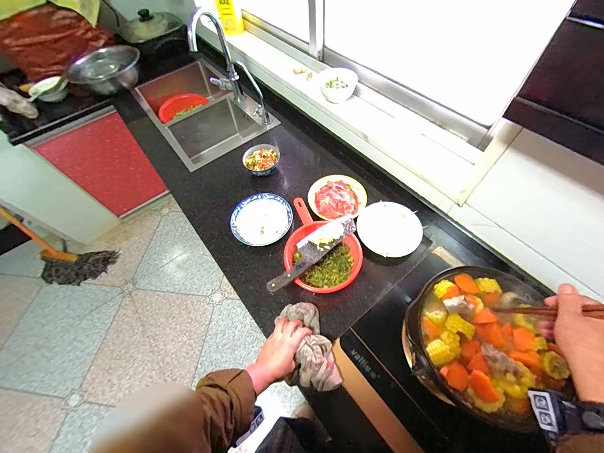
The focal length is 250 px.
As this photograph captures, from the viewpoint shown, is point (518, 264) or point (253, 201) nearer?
point (518, 264)

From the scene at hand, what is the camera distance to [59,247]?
150.7cm

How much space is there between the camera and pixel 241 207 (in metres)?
0.774

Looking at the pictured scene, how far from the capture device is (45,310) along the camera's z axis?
4.491 feet

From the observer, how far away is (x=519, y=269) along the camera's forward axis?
60.2 cm

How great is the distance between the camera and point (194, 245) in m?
1.540

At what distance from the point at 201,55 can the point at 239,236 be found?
1081 millimetres

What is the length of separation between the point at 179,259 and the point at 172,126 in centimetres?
79.1

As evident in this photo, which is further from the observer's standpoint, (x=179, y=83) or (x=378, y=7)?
(x=179, y=83)

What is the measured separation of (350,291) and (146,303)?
1.242m

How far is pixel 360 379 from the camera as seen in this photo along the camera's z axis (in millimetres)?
571

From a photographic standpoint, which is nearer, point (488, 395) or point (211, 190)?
point (488, 395)

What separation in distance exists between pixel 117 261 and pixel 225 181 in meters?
1.114

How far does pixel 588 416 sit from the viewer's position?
258mm

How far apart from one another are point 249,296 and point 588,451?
585mm

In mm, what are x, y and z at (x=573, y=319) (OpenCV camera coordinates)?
(331, 114, 310)

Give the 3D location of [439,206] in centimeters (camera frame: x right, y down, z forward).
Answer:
(37.8, -5.6, 70.0)

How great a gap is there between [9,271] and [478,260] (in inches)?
96.76

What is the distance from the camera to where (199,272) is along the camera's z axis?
1.463m

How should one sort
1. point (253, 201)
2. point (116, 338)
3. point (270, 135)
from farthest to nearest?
point (116, 338) > point (270, 135) > point (253, 201)

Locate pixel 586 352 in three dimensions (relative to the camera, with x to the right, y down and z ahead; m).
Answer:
(0.321, 0.142, 0.287)

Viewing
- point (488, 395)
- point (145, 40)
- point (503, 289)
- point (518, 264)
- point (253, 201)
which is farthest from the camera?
point (145, 40)

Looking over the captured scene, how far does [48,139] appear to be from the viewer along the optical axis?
102.6 cm
